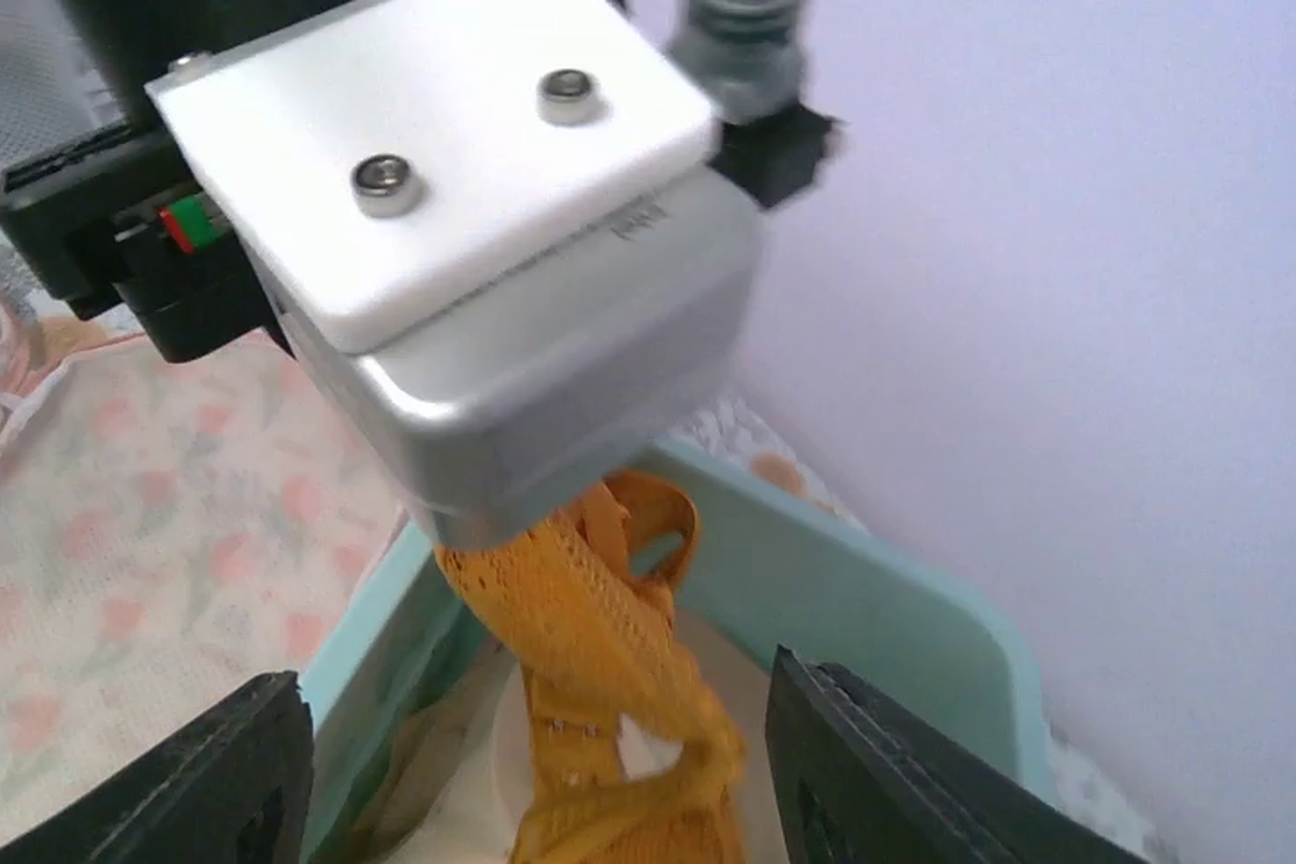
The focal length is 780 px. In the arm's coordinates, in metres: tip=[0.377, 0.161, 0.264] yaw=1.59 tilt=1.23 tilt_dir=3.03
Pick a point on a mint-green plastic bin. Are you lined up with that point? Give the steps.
Mint-green plastic bin: pixel (798, 585)
Where the gripper would land if it went straight down: below the picture
Error right in the picture ≈ 0.141 m
Error up in the picture ≈ 0.126 m
Picture right, in the arm's axes = (cos(yaw), sin(yaw)) = (cos(1.59), sin(1.59)) = (-0.019, 1.000)
Picture up, in the arm's axes = (-sin(yaw), cos(yaw)) = (-1.000, -0.019)
Move = error right × picture right + error up × picture up = 0.141 × (-0.019, 1.000) + 0.126 × (-1.000, -0.019) = (-0.129, 0.139) m
Goal = tip + move = (0.377, 0.161) + (-0.129, 0.139) = (0.248, 0.300) m
Length of the move = √((-0.129)² + 0.139²) = 0.190 m
Lined up (within 0.02 m)? 0.190 ≥ 0.02, so no
